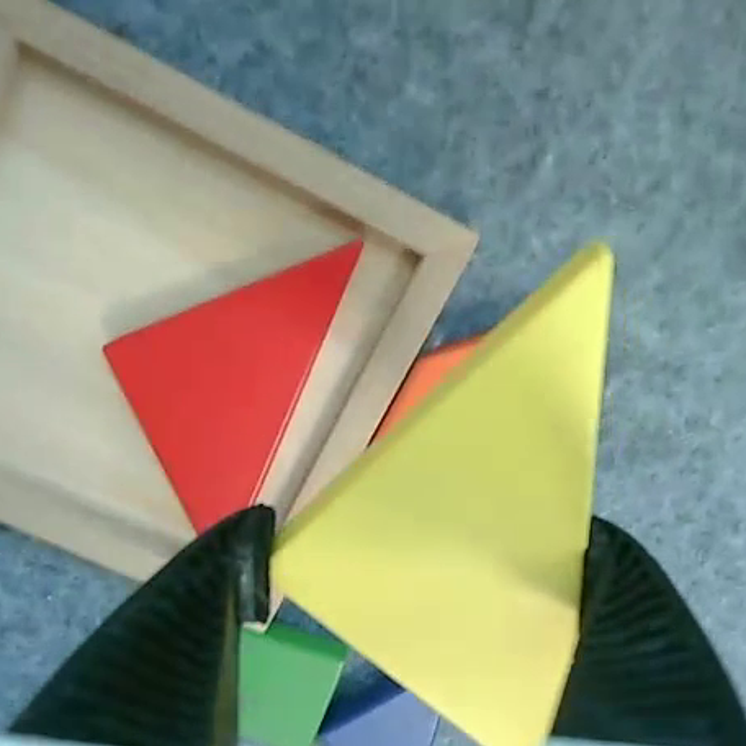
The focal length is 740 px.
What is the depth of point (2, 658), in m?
0.214
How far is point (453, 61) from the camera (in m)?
0.171
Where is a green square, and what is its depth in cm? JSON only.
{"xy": [290, 666], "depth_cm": 20.7}
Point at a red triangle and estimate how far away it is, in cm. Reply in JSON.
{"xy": [210, 377], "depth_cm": 18.1}
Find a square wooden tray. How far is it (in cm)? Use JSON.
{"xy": [97, 195], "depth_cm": 17.6}
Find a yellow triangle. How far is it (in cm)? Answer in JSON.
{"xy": [435, 557], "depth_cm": 11.0}
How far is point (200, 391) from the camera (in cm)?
18.2
